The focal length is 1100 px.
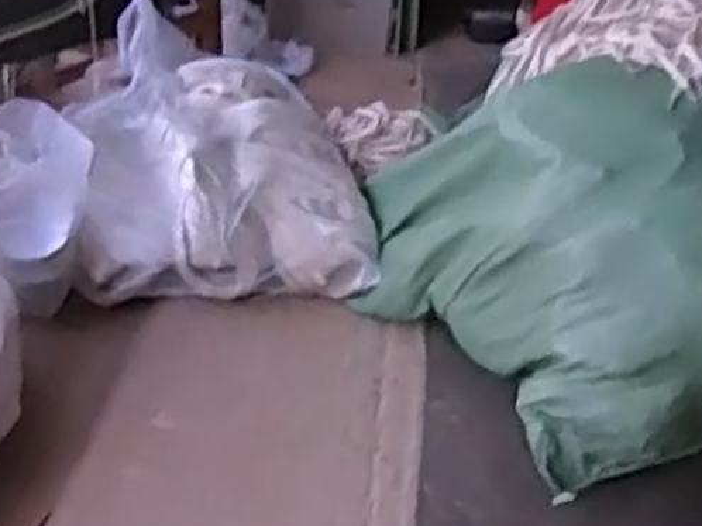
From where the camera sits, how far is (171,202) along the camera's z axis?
1599 mm

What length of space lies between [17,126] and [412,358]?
72.5 centimetres

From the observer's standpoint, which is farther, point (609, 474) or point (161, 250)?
point (161, 250)

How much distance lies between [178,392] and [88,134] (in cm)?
55.5

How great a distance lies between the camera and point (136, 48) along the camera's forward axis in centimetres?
176.7

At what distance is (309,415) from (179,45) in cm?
72.1

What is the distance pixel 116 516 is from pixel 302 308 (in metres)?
0.501

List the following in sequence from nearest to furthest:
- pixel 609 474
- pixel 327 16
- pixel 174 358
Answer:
1. pixel 609 474
2. pixel 174 358
3. pixel 327 16

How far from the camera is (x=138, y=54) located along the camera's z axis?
175.9 centimetres

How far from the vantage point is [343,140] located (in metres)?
1.774

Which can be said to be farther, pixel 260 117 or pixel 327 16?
pixel 327 16

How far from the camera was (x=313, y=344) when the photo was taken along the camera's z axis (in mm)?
1568

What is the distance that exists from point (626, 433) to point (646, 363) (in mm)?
80

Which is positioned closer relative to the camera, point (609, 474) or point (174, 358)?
point (609, 474)

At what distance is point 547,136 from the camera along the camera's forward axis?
1.306m

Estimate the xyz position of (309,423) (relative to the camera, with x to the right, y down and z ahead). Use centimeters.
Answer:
(-5.4, 20.7, 141.1)

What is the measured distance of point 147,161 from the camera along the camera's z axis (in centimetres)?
164.6

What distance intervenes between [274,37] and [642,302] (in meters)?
1.496

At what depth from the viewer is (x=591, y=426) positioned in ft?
4.019

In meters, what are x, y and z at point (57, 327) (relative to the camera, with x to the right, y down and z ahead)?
(-0.437, 0.097, 1.593)

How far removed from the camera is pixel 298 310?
163.3 cm

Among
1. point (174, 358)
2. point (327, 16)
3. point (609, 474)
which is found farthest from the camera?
point (327, 16)

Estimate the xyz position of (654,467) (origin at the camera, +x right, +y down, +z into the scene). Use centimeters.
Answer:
(34.6, 23.5, 130.6)
